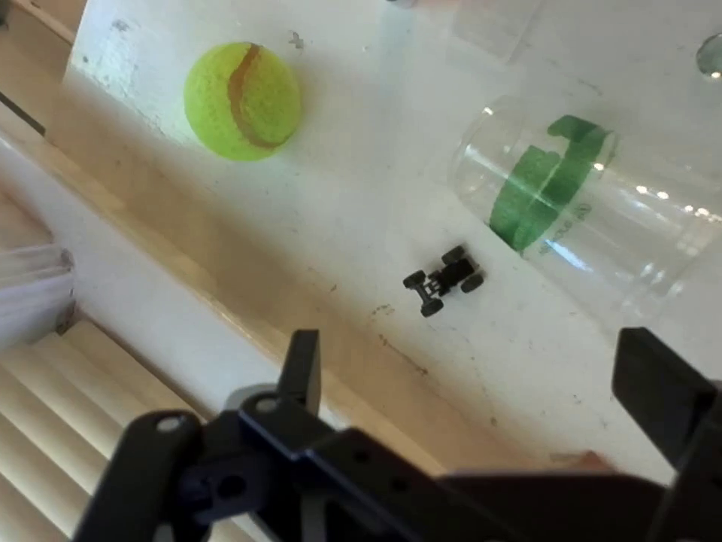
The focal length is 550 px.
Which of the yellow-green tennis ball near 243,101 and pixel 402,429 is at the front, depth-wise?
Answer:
The yellow-green tennis ball near 243,101.
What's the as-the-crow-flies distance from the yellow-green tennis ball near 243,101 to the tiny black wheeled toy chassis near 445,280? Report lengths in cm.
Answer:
About 14.1 centimetres.
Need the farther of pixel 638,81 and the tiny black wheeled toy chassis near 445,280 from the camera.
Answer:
The tiny black wheeled toy chassis near 445,280.
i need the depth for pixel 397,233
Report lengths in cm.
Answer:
About 32.3 centimetres.
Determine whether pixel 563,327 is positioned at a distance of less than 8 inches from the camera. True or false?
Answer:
False.
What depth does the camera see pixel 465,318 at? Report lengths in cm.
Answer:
About 31.7 centimetres.
